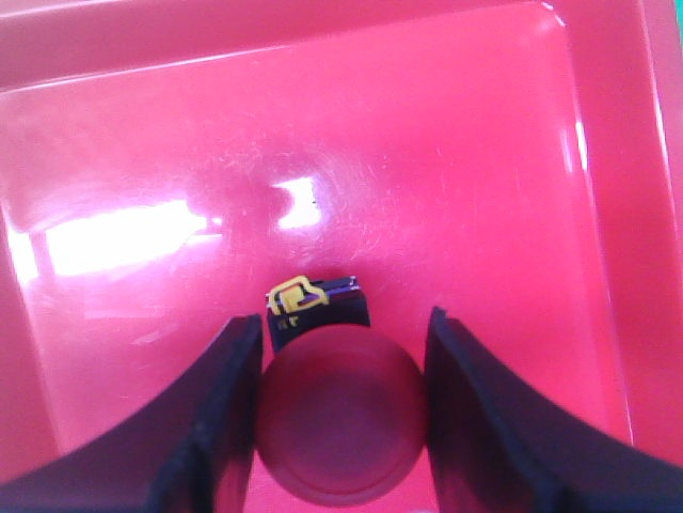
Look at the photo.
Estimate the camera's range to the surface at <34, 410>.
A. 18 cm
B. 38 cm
A
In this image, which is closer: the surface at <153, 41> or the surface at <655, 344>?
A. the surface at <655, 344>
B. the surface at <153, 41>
B
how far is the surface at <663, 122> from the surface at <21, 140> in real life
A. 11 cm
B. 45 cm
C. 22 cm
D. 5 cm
C
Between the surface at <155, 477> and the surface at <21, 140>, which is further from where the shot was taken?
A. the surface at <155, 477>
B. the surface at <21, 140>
B
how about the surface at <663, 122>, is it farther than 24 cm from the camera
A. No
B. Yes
A
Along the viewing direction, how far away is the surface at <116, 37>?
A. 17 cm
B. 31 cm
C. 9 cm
A
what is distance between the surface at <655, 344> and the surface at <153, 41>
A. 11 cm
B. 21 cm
B
